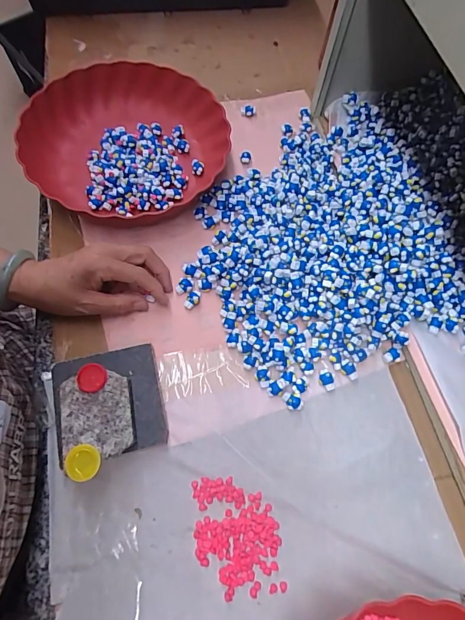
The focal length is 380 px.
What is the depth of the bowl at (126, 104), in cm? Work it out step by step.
Opposite edges: (14, 141), (231, 141)
Physical span ~ 27.2 cm
Span in pixels = 231 - 14 = 217 px
Depth = focal length * physical span / span in pixels = 380 * 27.2 / 217 = 47.6 cm
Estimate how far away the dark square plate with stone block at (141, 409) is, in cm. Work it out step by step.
Opposite edges: (55, 418), (162, 395)
Physical span ~ 10.4 cm
Span in pixels = sqrt((162 - 55)**2 + (418 - 395)**2) = 109 px
Depth = focal length * physical span / span in pixels = 380 * 10.4 / 109 = 36.3 cm
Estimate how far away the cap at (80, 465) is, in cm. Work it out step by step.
Opposite edges: (82, 444), (82, 482)
Physical span ~ 3.3 cm
Span in pixels = 482 - 444 = 38 px
Depth = focal length * physical span / span in pixels = 380 * 3.3 / 38 = 33.0 cm
